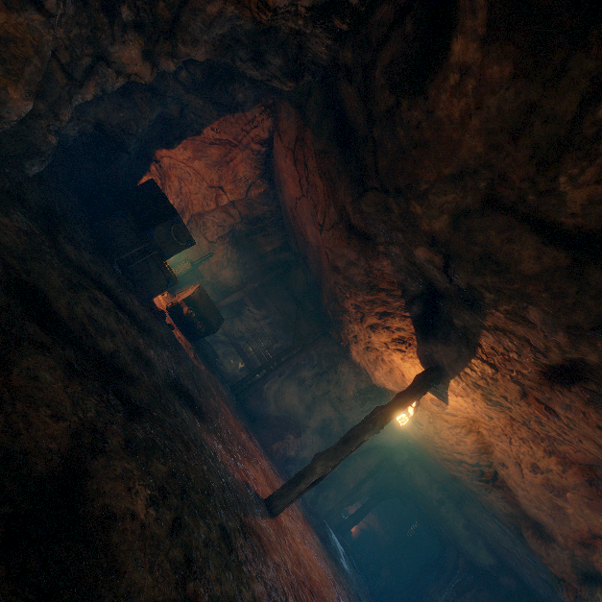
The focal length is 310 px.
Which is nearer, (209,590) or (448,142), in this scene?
(209,590)

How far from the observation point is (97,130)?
6.85 meters

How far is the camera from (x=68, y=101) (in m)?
4.63

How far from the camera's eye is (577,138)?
8.49 feet

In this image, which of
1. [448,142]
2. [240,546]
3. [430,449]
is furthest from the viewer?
[430,449]

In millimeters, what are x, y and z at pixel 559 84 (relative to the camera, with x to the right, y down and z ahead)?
(2141, -1793, 2569)

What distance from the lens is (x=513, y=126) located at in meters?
3.00

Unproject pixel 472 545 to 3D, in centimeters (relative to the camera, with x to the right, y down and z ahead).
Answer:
(720, 1026, 1293)

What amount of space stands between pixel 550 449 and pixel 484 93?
22.7ft

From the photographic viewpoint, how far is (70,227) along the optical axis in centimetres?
512

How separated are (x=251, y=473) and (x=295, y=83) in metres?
8.01

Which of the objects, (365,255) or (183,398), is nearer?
(183,398)

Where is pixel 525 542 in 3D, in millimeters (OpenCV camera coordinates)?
(6238, 6722, 8584)

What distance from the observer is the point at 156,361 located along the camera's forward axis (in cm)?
490

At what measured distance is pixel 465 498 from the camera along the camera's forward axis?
12.3 m

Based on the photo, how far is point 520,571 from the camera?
36.7ft

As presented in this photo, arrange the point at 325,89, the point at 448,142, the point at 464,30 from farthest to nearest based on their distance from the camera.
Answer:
the point at 325,89 > the point at 448,142 > the point at 464,30

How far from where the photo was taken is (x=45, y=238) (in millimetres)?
3988

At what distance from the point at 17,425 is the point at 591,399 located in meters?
6.19

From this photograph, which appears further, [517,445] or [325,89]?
[517,445]

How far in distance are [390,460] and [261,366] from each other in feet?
30.0

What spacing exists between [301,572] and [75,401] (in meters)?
5.56

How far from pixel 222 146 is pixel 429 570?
23.1m
